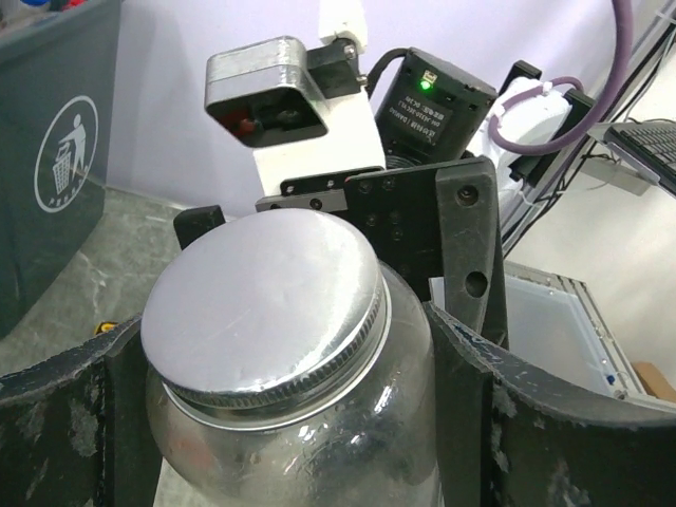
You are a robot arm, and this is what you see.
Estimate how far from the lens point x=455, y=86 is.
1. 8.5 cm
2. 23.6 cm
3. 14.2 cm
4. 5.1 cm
2
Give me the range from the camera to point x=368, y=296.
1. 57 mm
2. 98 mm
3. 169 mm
2
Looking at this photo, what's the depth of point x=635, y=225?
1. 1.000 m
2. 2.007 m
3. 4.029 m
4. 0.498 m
1
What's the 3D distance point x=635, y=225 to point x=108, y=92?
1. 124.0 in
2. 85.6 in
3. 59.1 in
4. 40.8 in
4
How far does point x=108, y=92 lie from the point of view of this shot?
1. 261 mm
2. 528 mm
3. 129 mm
2
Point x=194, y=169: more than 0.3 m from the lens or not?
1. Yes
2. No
1
